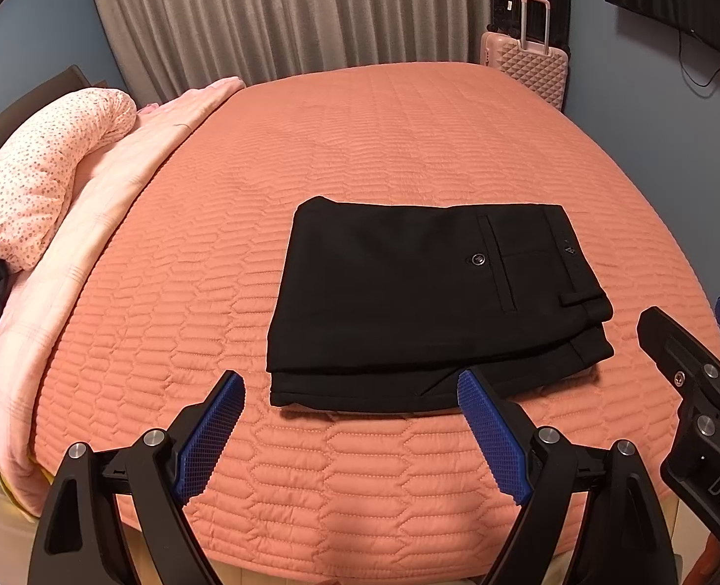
Estimate how far from the lens the bed @ (x=351, y=159) is. Tell me briefly.
Answer:
Maybe 59.5 centimeters.
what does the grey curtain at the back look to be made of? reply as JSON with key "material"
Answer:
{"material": "fabric"}
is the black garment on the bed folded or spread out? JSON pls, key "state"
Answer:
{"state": "folded"}
If you measured straight from the folded pants @ (x=430, y=302) to the bed @ (x=351, y=159) with a ruler, what would you get? Tell me briefly.
Answer:
40.2 centimeters
Checking: how far is the folded pants @ (x=430, y=302) from my camera right now? Answer in a sentence.
Answer:
That's 33.2 centimeters.
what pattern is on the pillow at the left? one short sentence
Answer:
It has small reddish spots scattered on a pale background.
